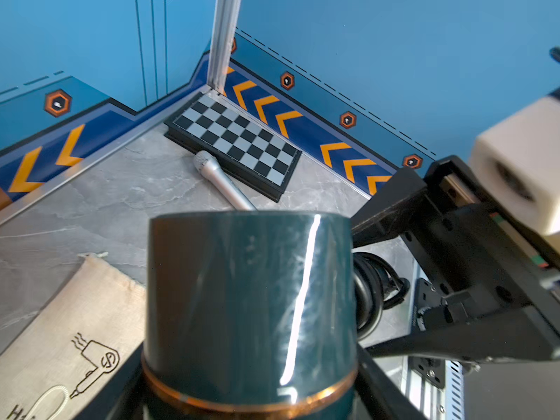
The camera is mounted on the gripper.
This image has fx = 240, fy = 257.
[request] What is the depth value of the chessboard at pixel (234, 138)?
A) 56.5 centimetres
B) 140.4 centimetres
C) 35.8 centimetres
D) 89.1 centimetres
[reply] A) 56.5 centimetres
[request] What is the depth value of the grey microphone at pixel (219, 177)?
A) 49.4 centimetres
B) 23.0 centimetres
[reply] A) 49.4 centimetres
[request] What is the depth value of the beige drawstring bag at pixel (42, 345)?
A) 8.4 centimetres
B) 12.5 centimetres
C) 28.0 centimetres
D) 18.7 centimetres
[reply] C) 28.0 centimetres
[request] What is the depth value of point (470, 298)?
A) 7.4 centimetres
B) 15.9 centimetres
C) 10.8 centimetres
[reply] B) 15.9 centimetres
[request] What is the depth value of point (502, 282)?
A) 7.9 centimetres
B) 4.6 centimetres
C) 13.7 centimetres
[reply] C) 13.7 centimetres
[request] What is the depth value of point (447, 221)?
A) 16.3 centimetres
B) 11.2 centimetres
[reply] A) 16.3 centimetres
